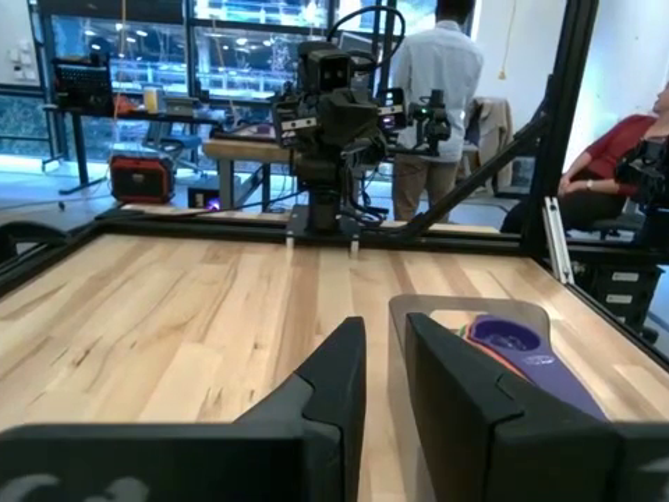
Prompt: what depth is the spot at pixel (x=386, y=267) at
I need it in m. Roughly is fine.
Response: About 0.7 meters.

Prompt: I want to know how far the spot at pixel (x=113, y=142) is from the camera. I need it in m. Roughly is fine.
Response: It's 3.5 meters away.

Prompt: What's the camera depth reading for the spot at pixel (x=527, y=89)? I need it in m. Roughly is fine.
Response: Somewhere near 3.6 meters.

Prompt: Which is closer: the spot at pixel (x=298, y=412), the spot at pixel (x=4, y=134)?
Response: The nearer one is the spot at pixel (x=298, y=412).

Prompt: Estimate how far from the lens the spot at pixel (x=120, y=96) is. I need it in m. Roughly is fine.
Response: Maybe 3.4 meters.

